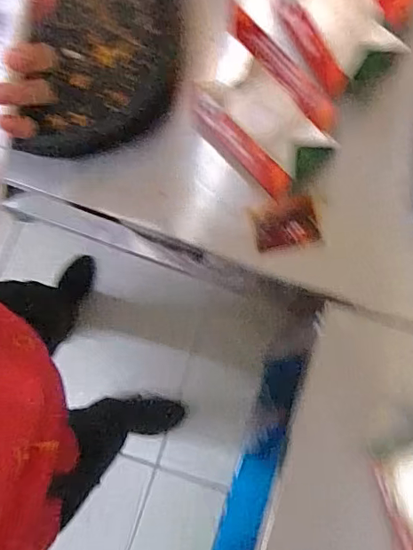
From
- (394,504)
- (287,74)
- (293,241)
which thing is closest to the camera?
(394,504)

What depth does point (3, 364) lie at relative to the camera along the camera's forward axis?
0.392 m

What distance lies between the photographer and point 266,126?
0.644 meters

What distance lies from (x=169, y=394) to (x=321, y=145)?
90.2 centimetres

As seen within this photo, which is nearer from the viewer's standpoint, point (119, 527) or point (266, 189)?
point (266, 189)

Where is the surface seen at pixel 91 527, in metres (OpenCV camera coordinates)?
(-0.295, 0.652, 1.320)

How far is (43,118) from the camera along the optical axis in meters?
0.638

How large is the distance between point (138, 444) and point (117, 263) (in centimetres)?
48.9

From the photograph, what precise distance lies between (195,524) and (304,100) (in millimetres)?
1134

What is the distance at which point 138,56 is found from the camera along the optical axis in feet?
2.183

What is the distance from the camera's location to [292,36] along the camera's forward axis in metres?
0.672

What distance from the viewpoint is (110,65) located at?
0.661m

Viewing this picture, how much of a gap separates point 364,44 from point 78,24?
38.3 cm

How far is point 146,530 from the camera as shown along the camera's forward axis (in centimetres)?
131.5

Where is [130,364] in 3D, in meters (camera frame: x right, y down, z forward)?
(-0.206, 0.242, 1.378)

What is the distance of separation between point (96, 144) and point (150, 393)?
0.840m

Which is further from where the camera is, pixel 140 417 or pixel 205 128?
pixel 140 417

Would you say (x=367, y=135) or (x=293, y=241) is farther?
(x=367, y=135)

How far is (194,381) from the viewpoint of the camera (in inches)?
52.55

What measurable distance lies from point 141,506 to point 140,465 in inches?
4.16

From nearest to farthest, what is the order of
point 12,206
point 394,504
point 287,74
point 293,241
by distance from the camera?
point 394,504, point 287,74, point 293,241, point 12,206

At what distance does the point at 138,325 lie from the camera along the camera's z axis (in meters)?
1.399

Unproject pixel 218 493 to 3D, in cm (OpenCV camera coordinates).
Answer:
(3.3, 56.7, 130.9)
